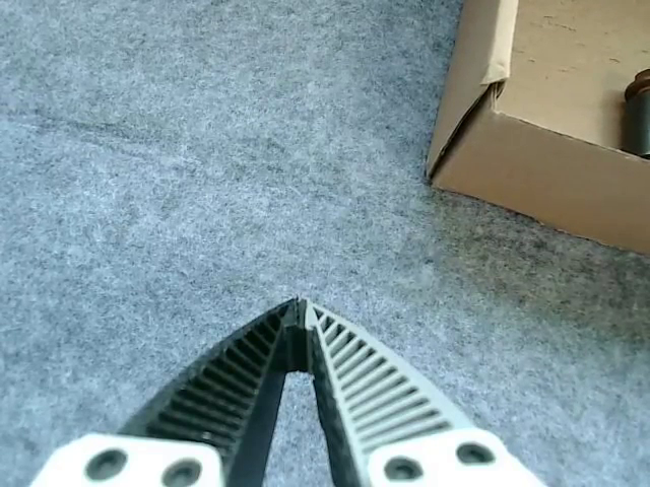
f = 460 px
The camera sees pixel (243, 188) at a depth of 18 centimetres.
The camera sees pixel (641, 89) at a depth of 20 centimetres.
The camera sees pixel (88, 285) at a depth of 16 centimetres.
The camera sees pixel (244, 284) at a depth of 16 centimetres.
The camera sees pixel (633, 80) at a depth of 21 centimetres.
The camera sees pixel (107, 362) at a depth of 15 centimetres.
